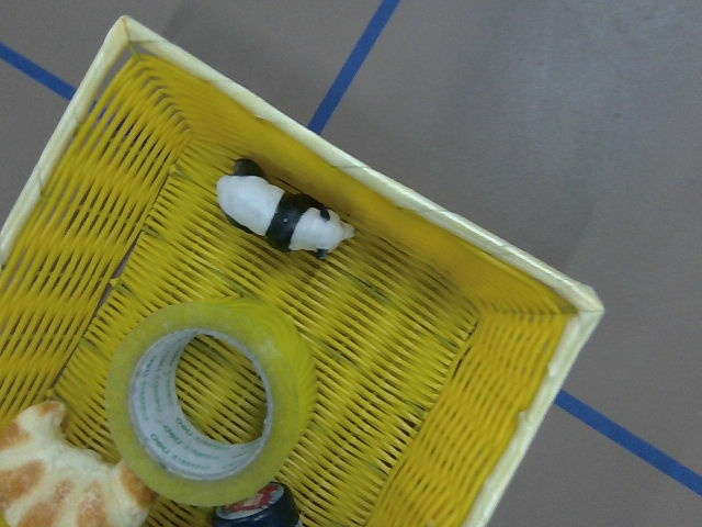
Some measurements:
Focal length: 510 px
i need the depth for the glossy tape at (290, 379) Somewhere near 27.5 cm.
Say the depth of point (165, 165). Roughly 32.7 cm from the viewpoint.
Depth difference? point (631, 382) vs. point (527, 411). Around 6.3 cm, I think.
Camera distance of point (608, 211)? I'd say 30.8 cm.
